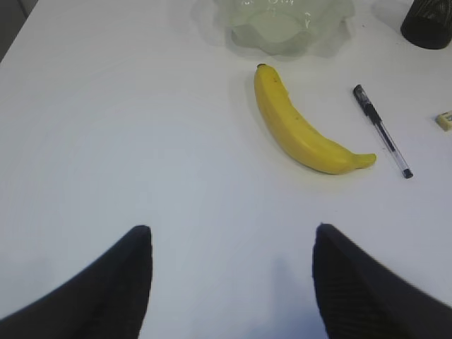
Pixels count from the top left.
> Could you estimate how far the banana @ (300,127) is from the fingertips of the gripper (m)? Tell me briefly.
0.290 m.
